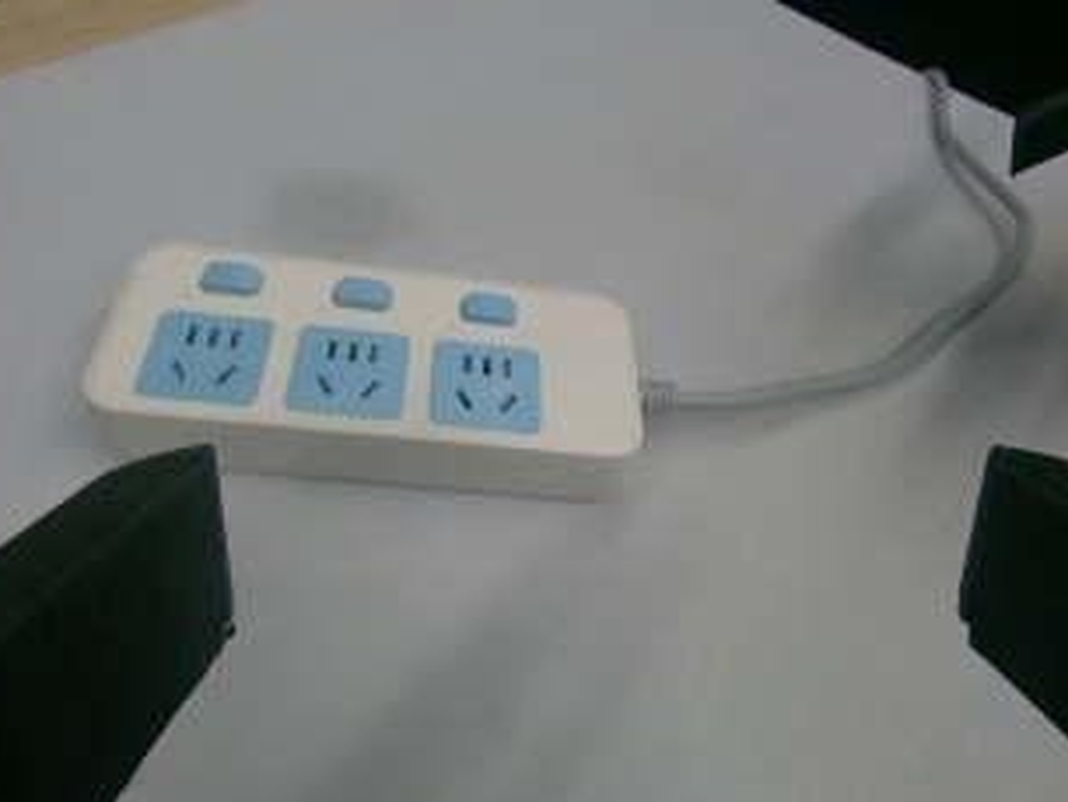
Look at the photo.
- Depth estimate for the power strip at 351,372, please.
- 0.234 meters.
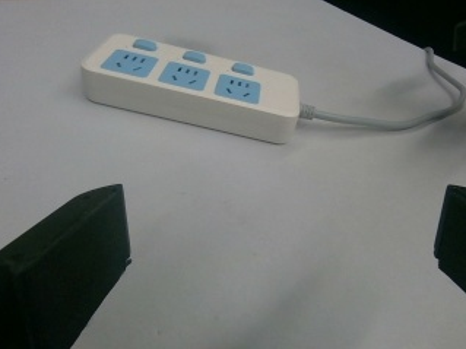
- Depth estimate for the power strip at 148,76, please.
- 0.235 meters.
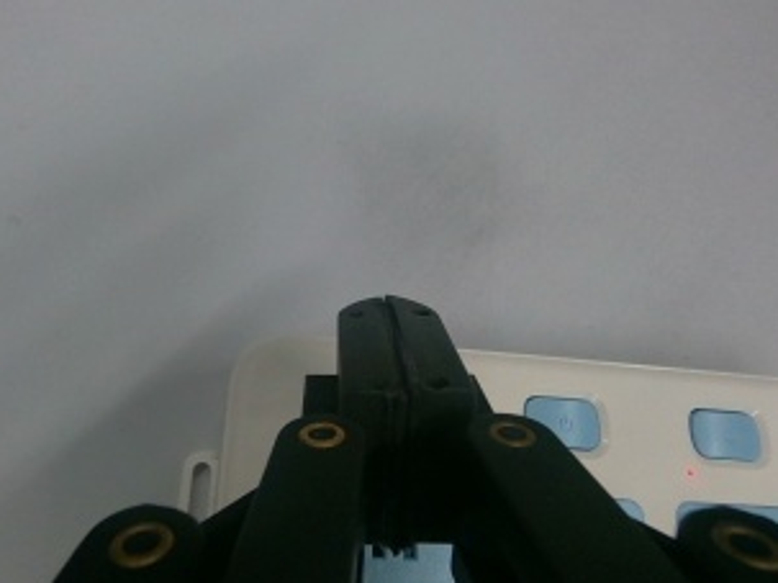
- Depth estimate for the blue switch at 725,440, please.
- 0.131 meters.
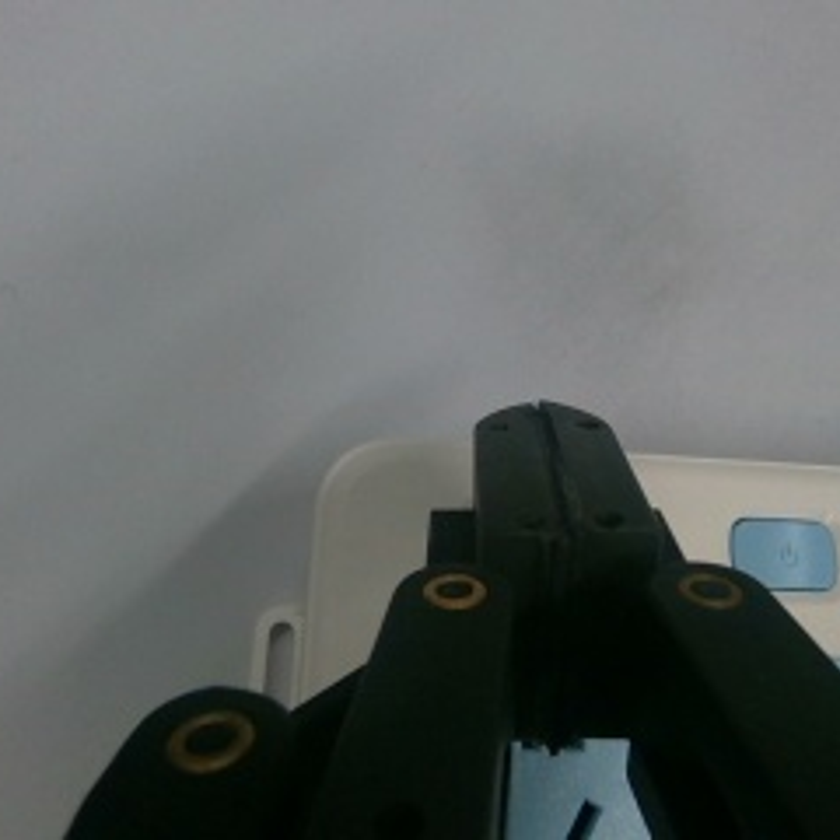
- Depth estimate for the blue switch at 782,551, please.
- 0.125 meters.
